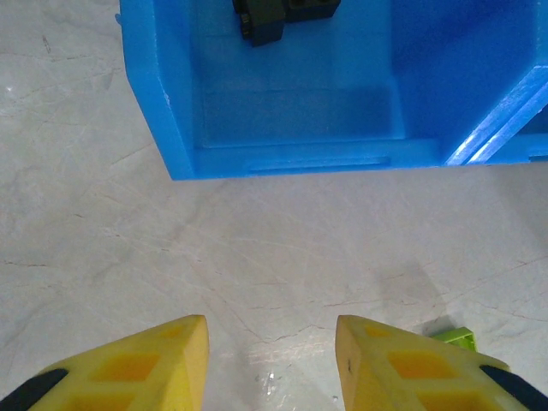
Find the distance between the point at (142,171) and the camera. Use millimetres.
Looks like 219 mm.

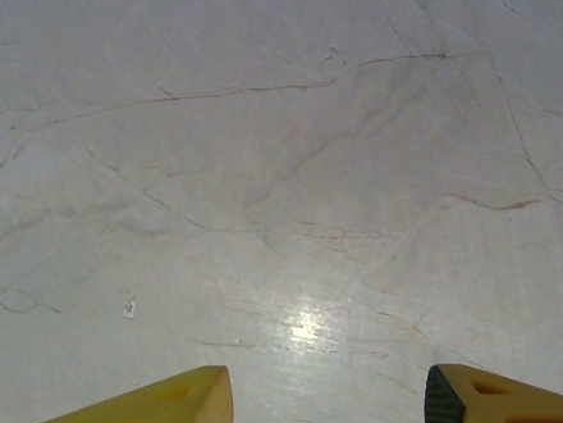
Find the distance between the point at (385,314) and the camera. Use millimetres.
Looks like 182 mm.

